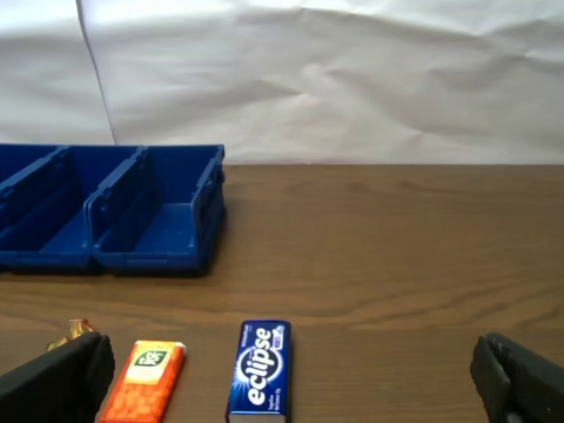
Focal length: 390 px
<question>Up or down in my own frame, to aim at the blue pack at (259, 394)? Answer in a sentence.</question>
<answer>In image space, the end effector points at the blue pack at (259, 394) after moving down.</answer>
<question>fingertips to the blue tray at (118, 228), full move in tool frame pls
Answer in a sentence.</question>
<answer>The fingertips will meet the blue tray at (118, 228) after a gripper-frame move of 18.5 centimetres to the left, 12.0 centimetres down and 25.5 centimetres forward.</answer>
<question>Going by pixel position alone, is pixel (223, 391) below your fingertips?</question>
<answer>Yes.</answer>
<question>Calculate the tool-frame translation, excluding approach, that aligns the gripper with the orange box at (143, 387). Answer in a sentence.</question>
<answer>To center the orange box at (143, 387) on the tool axis, the gripper moves 10.6 centimetres to the left and 15.1 centimetres down.</answer>
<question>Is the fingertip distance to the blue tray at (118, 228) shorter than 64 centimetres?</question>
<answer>yes</answer>
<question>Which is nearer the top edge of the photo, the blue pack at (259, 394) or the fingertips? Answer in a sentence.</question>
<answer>The fingertips are closer to the top edge than the blue pack at (259, 394).</answer>
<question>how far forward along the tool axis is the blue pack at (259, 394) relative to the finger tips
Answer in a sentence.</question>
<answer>The gripper's remaining advance to be level with the blue pack at (259, 394) is 8.7 centimetres.</answer>
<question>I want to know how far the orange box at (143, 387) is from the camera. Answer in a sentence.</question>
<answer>The orange box at (143, 387) has a depth from the camera of 25.9 centimetres.</answer>
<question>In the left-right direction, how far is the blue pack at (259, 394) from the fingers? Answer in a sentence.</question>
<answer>The sideways correction needed to align the end effector with the blue pack at (259, 394) is 2.6 centimetres to the left.</answer>
